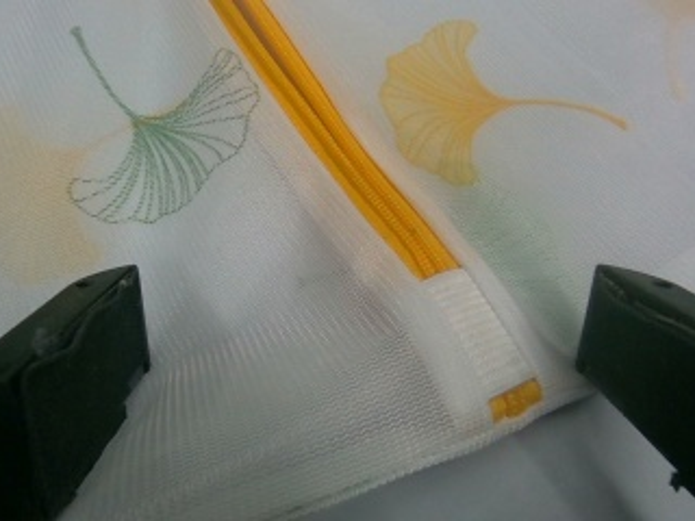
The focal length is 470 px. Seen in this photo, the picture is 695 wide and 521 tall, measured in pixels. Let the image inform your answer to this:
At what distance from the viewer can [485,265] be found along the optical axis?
9.3cm

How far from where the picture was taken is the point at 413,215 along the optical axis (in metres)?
0.098

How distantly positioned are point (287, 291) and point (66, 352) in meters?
0.041

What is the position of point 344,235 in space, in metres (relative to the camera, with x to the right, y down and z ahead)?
(-0.001, -0.005, 0.094)

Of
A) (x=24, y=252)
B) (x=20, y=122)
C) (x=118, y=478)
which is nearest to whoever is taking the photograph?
(x=118, y=478)

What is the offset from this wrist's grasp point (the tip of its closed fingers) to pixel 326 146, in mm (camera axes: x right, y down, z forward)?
(-7, -34, 1)

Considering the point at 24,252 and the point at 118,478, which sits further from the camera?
the point at 24,252

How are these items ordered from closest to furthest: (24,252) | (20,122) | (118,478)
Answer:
(118,478) < (24,252) < (20,122)

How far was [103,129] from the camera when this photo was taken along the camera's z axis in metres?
0.118

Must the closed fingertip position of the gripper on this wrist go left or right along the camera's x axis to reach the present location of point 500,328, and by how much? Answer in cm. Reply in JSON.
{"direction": "right", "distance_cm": 2.5}

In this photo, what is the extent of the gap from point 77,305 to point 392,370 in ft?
0.169

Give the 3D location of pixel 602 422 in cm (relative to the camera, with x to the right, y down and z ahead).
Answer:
(4.5, 2.9, 8.5)

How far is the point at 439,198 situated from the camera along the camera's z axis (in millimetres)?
106

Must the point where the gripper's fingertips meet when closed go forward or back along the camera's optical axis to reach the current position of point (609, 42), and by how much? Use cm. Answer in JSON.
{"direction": "forward", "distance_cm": 2.6}

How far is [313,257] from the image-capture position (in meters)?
0.095

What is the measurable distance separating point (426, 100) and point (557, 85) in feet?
0.120

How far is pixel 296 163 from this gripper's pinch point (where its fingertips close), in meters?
0.033

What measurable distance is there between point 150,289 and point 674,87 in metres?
0.145

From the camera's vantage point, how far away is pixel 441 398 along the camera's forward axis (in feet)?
0.259

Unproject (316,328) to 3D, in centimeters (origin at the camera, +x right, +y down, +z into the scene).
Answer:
(-0.6, 1.3, 8.9)

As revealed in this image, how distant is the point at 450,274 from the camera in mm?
91

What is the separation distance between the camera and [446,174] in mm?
116

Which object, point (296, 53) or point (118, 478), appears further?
point (296, 53)

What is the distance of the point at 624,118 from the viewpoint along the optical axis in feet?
0.421

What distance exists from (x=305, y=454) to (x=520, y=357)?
0.040 m

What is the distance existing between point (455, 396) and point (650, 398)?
2.8 cm

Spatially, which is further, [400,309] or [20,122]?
[20,122]
